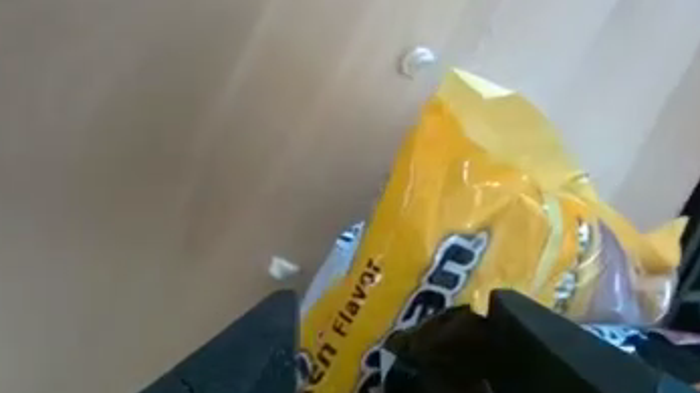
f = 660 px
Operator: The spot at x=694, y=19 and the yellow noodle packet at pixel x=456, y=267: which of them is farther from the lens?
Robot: The spot at x=694, y=19.
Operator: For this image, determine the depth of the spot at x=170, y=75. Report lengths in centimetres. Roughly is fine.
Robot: 13 centimetres.
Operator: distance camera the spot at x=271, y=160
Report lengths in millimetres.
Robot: 149 millimetres.
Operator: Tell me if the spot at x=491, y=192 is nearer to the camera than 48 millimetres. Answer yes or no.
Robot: No.
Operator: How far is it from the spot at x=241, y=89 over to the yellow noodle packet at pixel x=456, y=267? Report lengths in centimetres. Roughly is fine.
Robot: 6 centimetres.
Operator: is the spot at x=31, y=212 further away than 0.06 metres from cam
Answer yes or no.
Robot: Yes.
